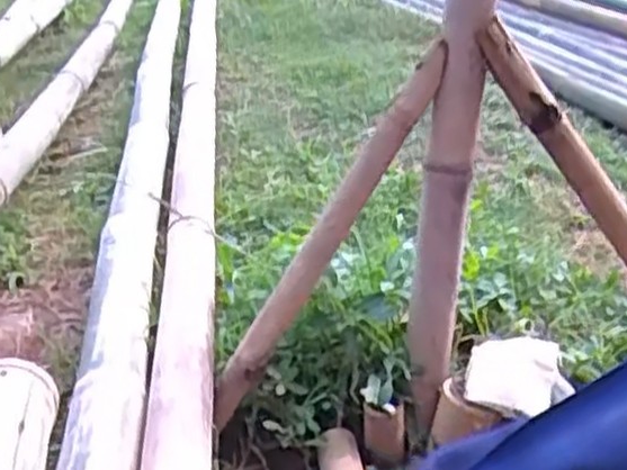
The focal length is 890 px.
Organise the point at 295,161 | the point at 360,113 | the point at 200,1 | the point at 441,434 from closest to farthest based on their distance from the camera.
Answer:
the point at 441,434 → the point at 295,161 → the point at 360,113 → the point at 200,1

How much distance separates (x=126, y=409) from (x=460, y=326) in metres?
0.429

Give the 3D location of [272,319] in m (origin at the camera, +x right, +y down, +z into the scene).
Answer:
(-0.047, 0.098, 1.024)

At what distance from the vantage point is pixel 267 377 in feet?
3.515

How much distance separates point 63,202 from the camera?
1514 millimetres

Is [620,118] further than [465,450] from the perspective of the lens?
Yes

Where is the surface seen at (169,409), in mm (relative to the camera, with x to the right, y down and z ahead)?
(-153, 186, 943)

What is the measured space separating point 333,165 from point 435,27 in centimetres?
81.9

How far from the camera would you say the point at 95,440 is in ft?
2.963

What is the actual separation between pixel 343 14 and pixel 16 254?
1.320 metres

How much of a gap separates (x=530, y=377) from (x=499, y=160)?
79.9cm

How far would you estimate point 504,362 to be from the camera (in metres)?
1.057

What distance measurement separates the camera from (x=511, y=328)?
45.05 inches

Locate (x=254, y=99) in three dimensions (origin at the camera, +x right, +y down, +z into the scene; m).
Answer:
(-0.124, -0.288, 1.888)

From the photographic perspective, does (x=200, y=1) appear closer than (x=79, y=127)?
No

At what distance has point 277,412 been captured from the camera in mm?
1068

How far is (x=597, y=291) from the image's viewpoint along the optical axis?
128.1 centimetres

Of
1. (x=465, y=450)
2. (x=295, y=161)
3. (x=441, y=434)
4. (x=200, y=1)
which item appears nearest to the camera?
(x=465, y=450)

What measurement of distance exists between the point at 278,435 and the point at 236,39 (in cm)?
139.9

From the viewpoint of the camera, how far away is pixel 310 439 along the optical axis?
1.064 metres

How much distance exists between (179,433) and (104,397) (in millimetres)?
104

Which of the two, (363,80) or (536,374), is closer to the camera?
(536,374)

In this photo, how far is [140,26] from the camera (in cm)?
231.8
